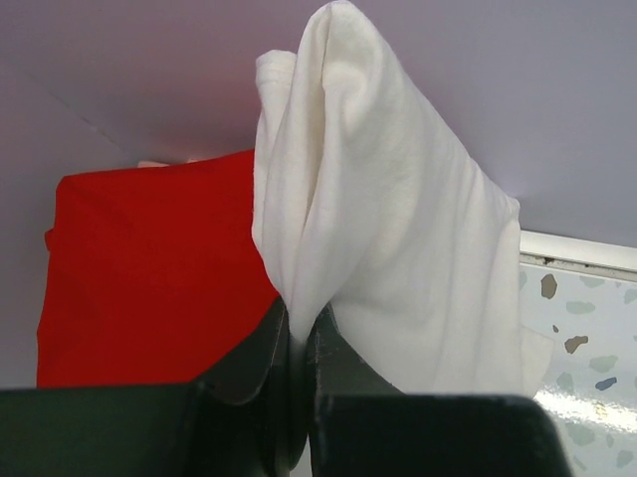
distant one of the point at (593, 349), the point at (447, 203) - The point at (593, 349)
depth at the point at (165, 181) - 28.8 centimetres
the point at (39, 231) camera distance - 32.4 centimetres
